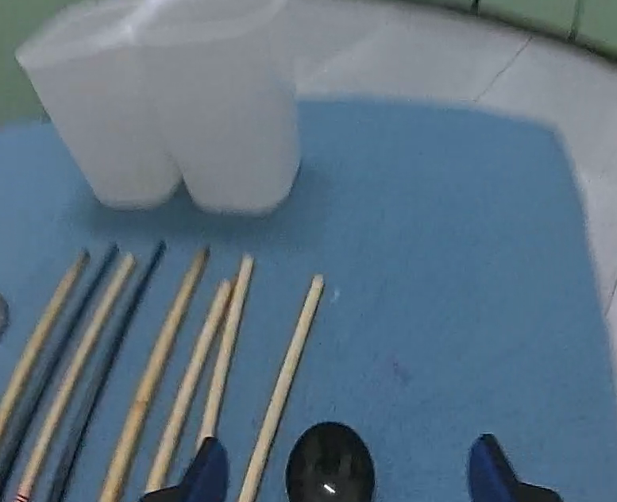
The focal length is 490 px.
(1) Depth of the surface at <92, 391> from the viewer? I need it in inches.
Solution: 8.7 inches
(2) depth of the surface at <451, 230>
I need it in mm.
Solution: 263 millimeters
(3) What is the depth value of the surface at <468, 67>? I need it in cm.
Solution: 134.8 centimeters
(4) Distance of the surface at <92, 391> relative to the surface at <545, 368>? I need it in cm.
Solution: 22.2 centimeters
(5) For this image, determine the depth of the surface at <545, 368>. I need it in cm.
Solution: 20.3 centimeters
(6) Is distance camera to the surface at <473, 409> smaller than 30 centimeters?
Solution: yes
